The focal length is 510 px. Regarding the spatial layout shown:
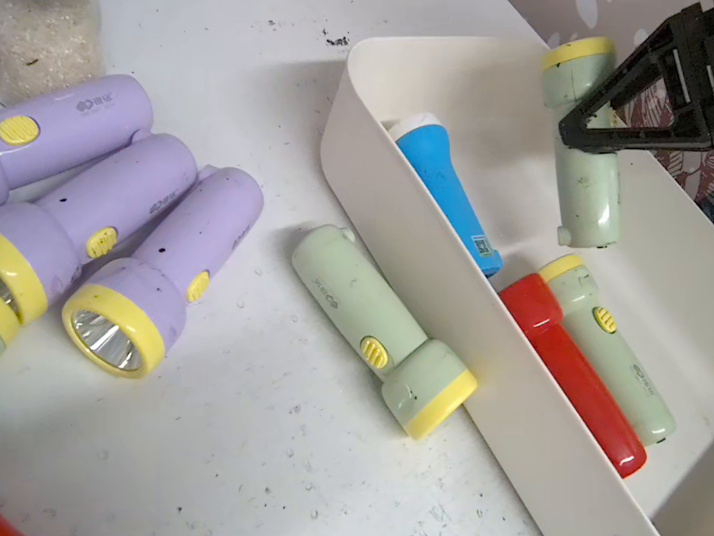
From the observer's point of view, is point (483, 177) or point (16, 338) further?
point (483, 177)

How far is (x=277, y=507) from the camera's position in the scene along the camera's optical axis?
0.24 metres

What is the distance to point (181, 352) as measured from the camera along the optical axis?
0.845 ft

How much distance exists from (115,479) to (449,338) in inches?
7.07

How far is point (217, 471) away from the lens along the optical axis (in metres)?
0.23

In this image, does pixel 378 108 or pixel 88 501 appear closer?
pixel 88 501

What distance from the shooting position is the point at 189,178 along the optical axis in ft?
0.94

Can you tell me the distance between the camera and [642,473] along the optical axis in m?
0.34

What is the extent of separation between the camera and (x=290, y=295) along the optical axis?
303 millimetres

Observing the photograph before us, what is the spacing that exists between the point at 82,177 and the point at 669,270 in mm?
427

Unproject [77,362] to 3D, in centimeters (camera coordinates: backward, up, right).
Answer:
(-23.4, -4.1, -12.9)

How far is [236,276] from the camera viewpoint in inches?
11.58

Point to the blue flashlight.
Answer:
[442,192]

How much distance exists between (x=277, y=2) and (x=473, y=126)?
8.16 inches

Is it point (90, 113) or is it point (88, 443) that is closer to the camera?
point (88, 443)

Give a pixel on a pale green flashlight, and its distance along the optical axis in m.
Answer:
[587, 207], 0.330 m

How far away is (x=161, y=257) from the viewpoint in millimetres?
236

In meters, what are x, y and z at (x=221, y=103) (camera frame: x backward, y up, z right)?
(-0.365, 0.109, -0.097)

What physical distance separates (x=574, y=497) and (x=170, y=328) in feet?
0.68
